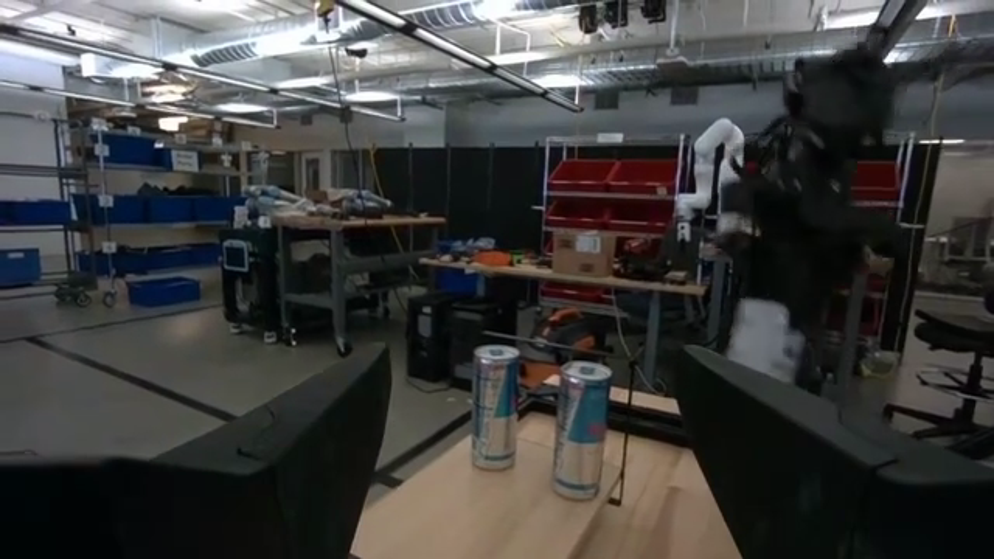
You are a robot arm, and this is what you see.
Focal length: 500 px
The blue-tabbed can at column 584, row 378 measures 5.1 centimeters across.
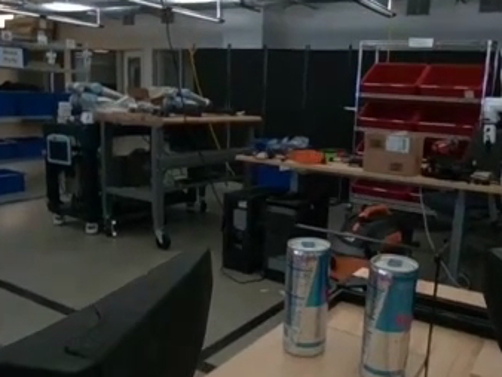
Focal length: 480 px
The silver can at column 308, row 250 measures 4.8 centimeters across.
